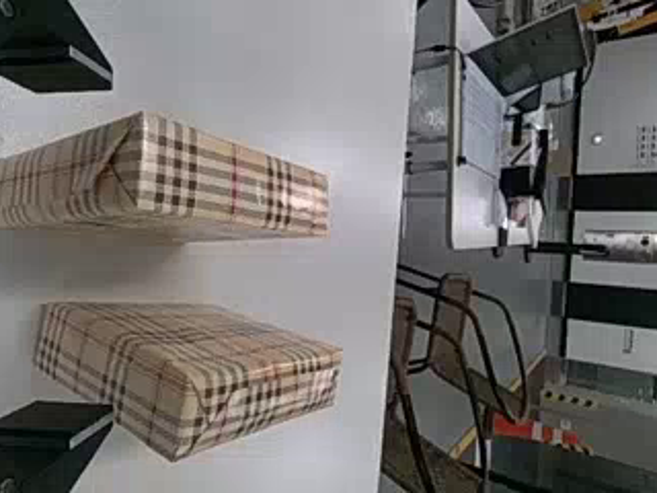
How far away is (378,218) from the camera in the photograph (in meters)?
0.487

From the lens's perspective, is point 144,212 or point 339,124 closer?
point 144,212

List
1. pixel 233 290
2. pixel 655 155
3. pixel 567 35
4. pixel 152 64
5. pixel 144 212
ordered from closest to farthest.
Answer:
pixel 144 212 → pixel 152 64 → pixel 233 290 → pixel 567 35 → pixel 655 155

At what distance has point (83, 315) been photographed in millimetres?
192

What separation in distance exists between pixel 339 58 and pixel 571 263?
983.5 cm

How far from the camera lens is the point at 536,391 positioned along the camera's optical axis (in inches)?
282.37

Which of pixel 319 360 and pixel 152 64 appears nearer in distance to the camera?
pixel 319 360

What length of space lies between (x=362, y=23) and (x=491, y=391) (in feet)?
5.122

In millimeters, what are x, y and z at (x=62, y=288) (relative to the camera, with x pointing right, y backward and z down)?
(-130, -216, 21)

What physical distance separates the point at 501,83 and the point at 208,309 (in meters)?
1.196

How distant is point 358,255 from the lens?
454mm

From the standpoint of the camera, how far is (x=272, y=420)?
18.7 cm

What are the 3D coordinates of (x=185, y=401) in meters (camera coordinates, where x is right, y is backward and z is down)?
(-0.048, -0.148, 0.052)

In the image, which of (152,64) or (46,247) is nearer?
(46,247)

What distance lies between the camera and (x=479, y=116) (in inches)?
44.19

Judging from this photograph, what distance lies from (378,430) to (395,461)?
818mm

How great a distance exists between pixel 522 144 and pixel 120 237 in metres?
1.278

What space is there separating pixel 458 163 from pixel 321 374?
2.983ft

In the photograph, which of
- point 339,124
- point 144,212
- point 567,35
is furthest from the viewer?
point 567,35

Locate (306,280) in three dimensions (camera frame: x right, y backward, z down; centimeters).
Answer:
(-1.9, -38.4, 2.9)

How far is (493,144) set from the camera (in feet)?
4.112

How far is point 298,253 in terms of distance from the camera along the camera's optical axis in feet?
1.223

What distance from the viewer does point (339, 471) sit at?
44.7 cm
